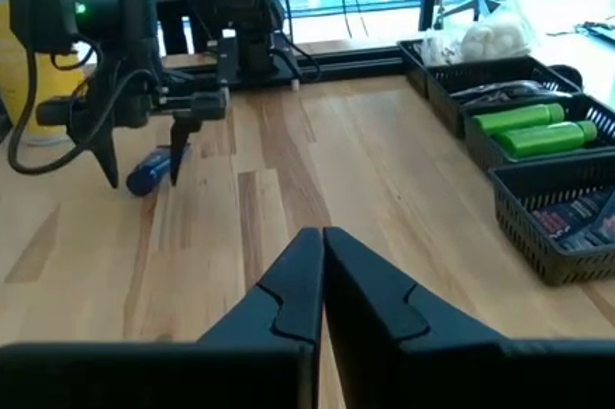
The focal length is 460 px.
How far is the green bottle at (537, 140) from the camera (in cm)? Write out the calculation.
True size ≈ 10.1 cm
Edges: (503, 146), (597, 132)
Size in pixels = √((597 − 503)² + (146 − 132)²) = 95 px
Distance from the camera = focal length × true size / size in pixels = 460 × 10.1 / 95 = 48.9 cm
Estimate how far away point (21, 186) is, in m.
0.522
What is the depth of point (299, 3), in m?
3.547
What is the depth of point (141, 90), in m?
0.393
